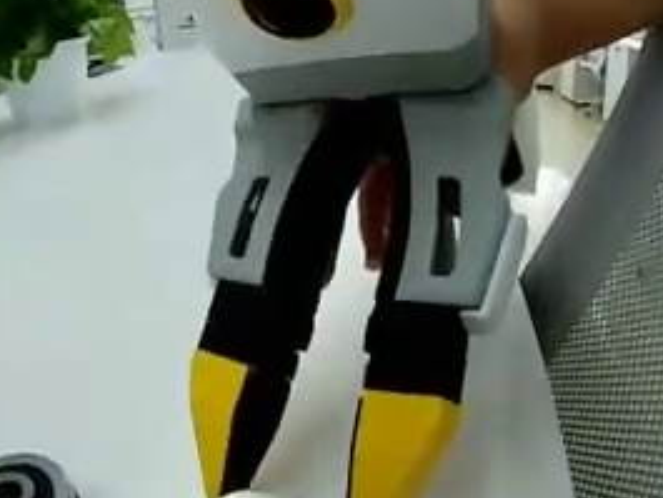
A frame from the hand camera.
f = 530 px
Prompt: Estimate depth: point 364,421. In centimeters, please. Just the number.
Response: 12.3

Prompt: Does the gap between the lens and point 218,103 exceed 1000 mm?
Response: No.

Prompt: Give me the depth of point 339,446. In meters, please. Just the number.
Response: 0.171

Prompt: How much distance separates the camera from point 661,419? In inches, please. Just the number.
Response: 6.5

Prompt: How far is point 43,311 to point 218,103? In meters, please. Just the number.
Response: 0.548

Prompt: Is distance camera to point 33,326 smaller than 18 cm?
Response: No.

